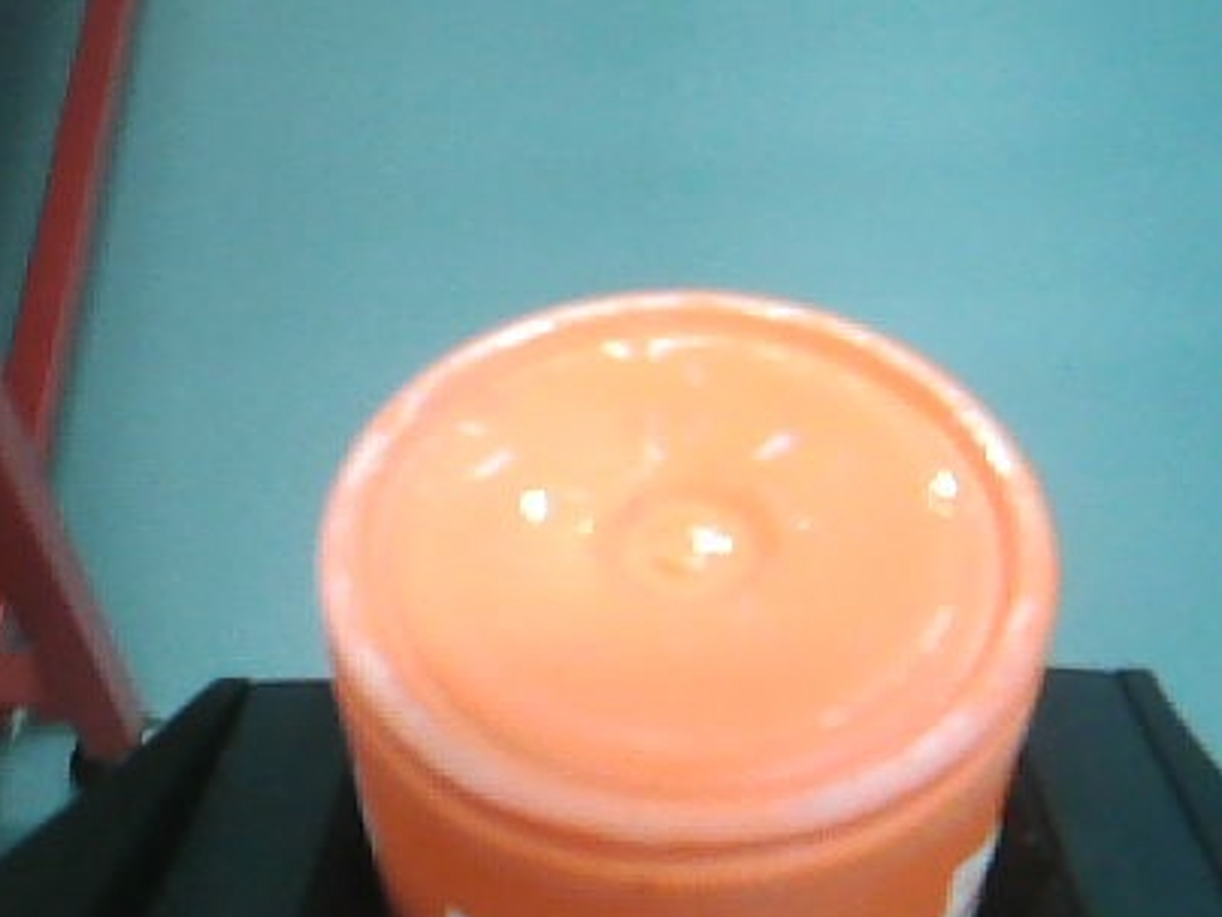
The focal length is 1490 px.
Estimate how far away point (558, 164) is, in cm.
166.2
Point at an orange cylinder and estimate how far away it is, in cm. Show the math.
Location: (688, 688)
Edge pixels: (340, 715), (1032, 715)
Size in the image = 1032 - 340 = 692 px
True size ≈ 4.8 cm
Distance from the camera = focal length × true size / size in the image = 1490 × 4.8 / 692 = 10.3 cm
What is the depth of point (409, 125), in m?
1.69
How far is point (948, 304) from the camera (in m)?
1.57
